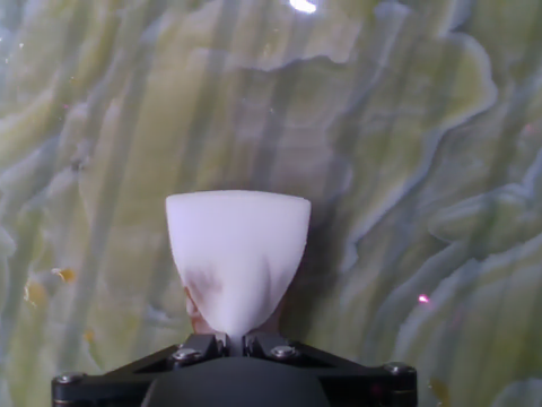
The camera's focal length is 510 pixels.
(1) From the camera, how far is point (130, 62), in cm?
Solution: Depth: 27.8 cm.
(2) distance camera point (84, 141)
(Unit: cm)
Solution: Maybe 28.1 cm.
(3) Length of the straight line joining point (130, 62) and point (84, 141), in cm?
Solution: Around 5.1 cm, point to point.
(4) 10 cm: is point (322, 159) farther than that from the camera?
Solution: yes
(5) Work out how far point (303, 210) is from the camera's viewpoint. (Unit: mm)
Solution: 212 mm.
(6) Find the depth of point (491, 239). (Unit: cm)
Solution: 27.5 cm.
